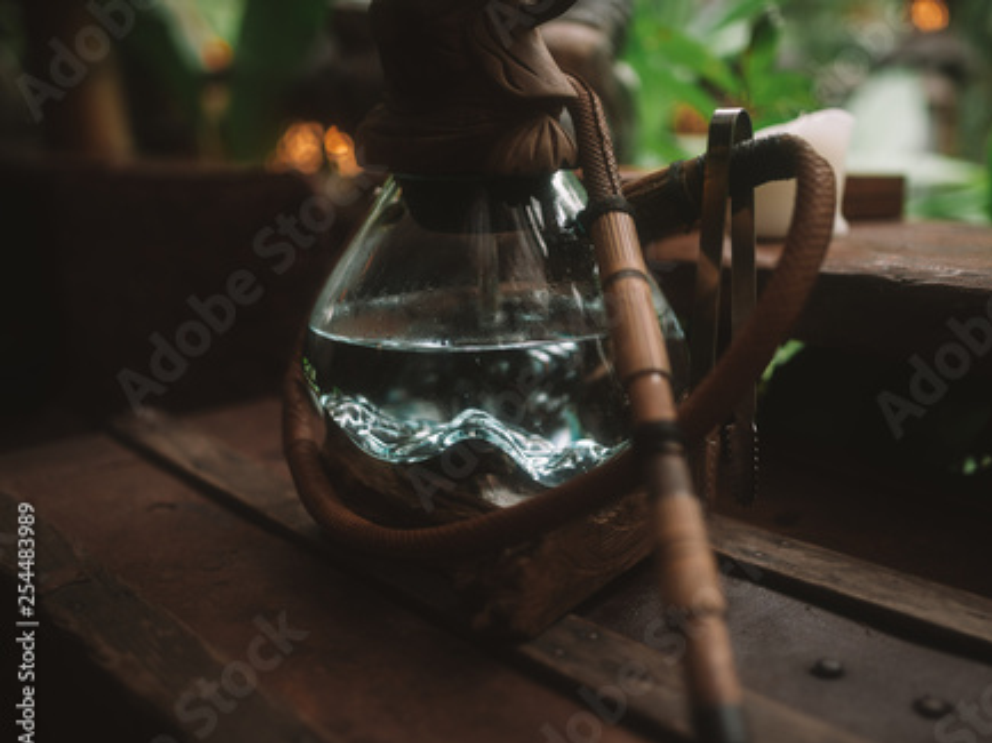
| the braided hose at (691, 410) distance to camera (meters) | 0.50 |
